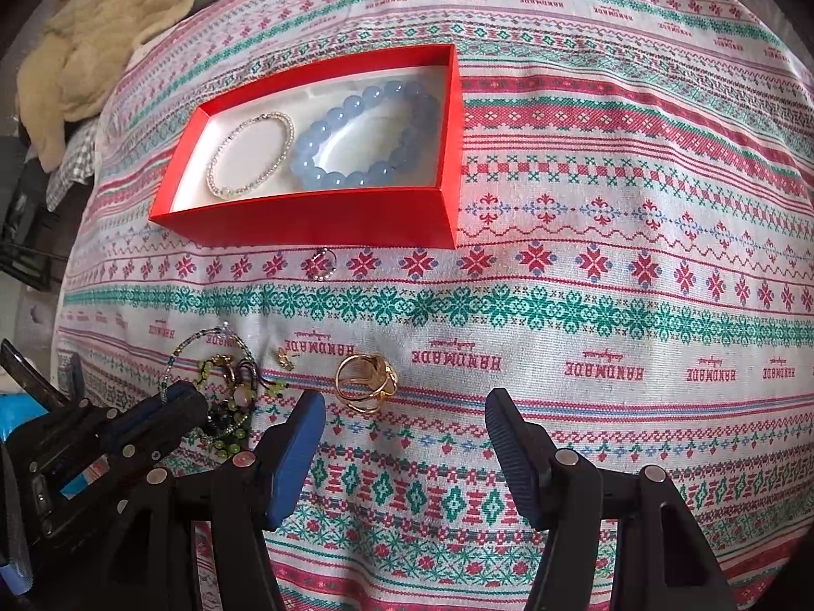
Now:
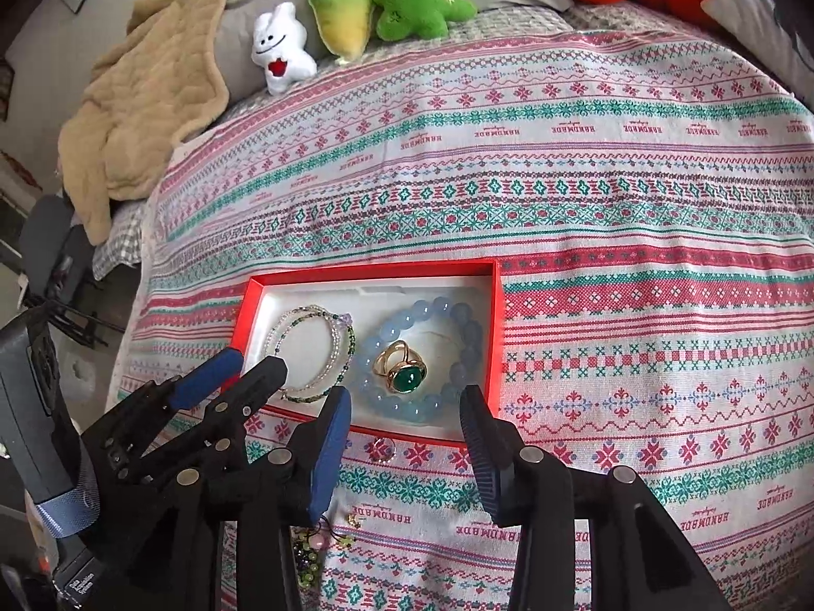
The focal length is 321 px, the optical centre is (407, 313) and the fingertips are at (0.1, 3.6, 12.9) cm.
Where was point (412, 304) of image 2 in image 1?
[363, 90]
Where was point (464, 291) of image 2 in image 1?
[419, 76]
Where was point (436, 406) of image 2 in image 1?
[384, 173]
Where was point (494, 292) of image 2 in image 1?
[451, 78]
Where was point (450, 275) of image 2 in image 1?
[405, 66]
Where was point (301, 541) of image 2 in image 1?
[224, 399]
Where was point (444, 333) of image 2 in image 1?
[395, 115]
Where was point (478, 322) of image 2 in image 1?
[431, 94]
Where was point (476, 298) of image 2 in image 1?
[430, 80]
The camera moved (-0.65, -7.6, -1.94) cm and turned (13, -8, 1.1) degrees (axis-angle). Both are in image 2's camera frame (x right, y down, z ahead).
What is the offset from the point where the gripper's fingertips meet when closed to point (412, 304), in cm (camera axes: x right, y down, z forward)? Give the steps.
Same point in image 1: (363, 90)
Lens distortion: too large to triangulate
Depth ≈ 18.4 cm
Right of the camera = (x - centre x) × depth / focal length = (412 - 407) × 18.4 / 321 = 0.3 cm
Down from the camera = (y - centre y) × depth / focal length = (304 - 313) × 18.4 / 321 = -0.5 cm
From the fingertips = (right, down, depth) - fingertips = (0.3, -0.5, 18.4) - (0.1, 3.6, 12.9) = (0.2, -4.1, 5.5) cm
Between the fingers? no
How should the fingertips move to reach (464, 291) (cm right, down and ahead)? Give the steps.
Same point in image 1: (419, 76)
Lens distortion: too large to triangulate
Depth ≈ 17.1 cm
Right of the camera = (x - centre x) × depth / focal length = (464 - 407) × 17.1 / 321 = 3.0 cm
Down from the camera = (y - centre y) × depth / focal length = (291 - 313) × 17.1 / 321 = -1.2 cm
From the fingertips = (right, down, depth) - fingertips = (3.0, -1.2, 17.1) - (0.1, 3.6, 12.9) = (2.9, -4.8, 4.2) cm
Between the fingers? no
